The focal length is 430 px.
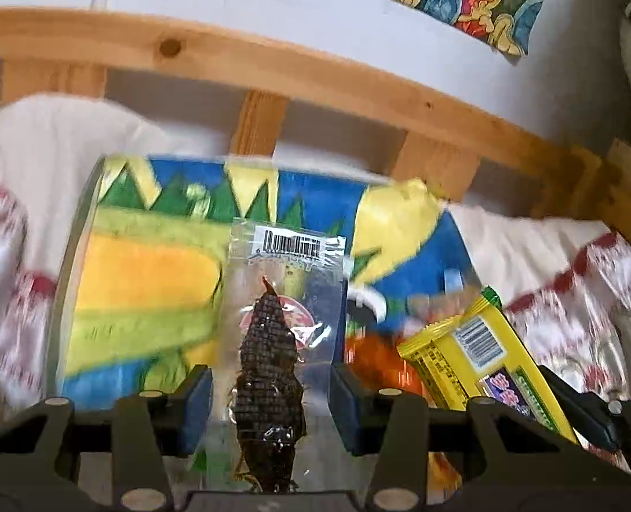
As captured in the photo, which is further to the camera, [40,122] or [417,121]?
[417,121]

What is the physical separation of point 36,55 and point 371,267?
1.276ft

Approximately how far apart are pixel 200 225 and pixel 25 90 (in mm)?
234

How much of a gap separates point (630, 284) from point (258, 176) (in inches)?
17.36

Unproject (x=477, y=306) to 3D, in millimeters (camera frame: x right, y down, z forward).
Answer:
(81, 24, 203)

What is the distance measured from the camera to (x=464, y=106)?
462 millimetres

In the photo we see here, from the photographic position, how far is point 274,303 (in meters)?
0.170

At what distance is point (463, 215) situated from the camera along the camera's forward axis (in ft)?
1.573

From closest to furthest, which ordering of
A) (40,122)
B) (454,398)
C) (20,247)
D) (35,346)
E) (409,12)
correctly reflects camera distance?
1. (454,398)
2. (35,346)
3. (20,247)
4. (40,122)
5. (409,12)

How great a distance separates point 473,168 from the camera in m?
0.513

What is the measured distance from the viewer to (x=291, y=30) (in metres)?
0.437

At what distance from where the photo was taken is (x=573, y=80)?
0.540 metres

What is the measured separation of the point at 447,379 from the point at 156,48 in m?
0.369

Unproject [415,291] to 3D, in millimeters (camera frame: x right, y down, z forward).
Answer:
(94, 32, 395)

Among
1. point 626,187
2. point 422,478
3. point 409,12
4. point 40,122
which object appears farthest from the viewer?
point 626,187

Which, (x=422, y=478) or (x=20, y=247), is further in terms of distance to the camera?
(x=20, y=247)

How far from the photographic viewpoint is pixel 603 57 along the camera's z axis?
0.521 m

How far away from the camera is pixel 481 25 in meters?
0.474

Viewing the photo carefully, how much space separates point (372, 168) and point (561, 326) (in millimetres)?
280

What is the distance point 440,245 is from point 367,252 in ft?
0.255

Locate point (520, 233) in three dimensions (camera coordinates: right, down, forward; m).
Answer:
(0.246, -0.029, 0.474)

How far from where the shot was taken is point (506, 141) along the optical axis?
1.640ft

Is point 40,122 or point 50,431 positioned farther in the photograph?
point 40,122
